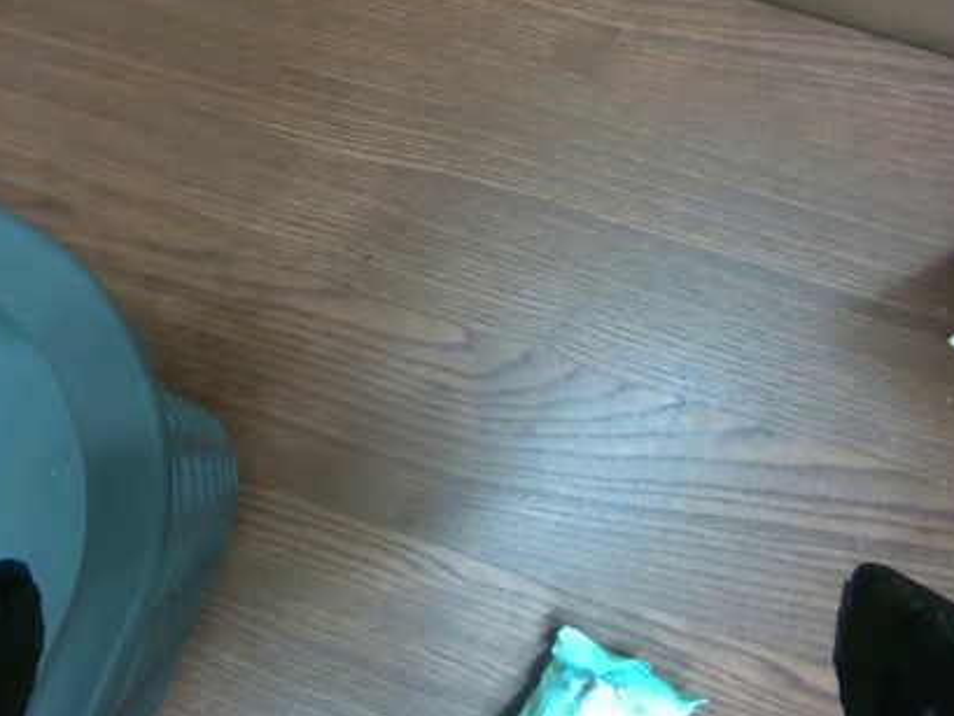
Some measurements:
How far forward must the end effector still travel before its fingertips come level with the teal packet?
The teal packet: 7.5 inches.

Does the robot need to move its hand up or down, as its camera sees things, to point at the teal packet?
Move the hand down.

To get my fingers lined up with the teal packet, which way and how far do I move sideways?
About 3.5 inches to the right, I think.

